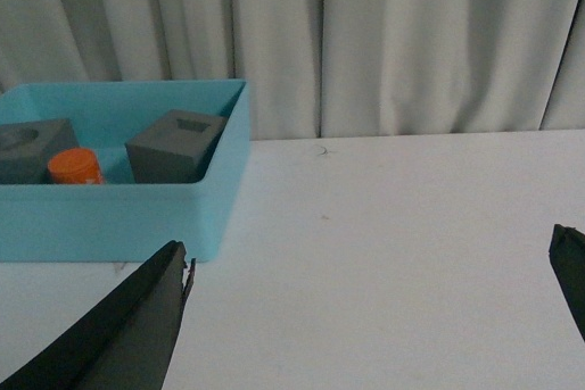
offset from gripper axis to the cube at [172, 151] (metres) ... 0.159 to the left, 0.180 down
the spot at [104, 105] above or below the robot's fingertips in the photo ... above
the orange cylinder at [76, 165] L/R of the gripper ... left
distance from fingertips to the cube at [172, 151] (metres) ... 0.414
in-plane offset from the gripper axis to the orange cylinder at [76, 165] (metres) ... 0.255 to the left, 0.185 down
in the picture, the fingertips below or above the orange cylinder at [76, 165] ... below
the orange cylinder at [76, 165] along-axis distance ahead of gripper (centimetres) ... 31.7
